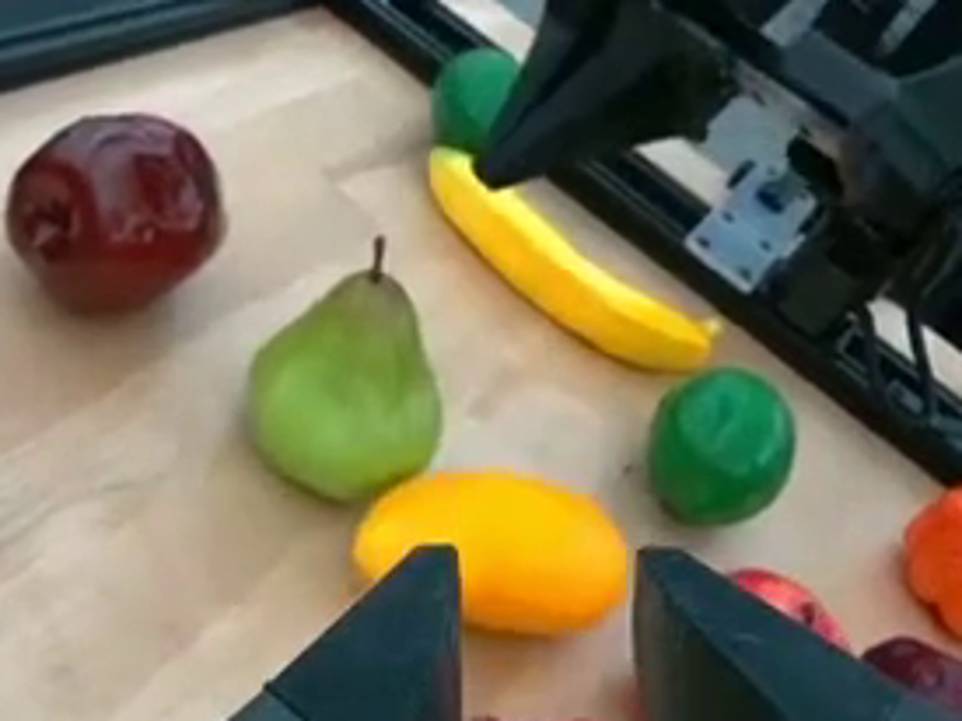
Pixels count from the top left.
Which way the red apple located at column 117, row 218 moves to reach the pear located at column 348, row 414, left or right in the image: right.
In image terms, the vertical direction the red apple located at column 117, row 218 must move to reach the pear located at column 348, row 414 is down.
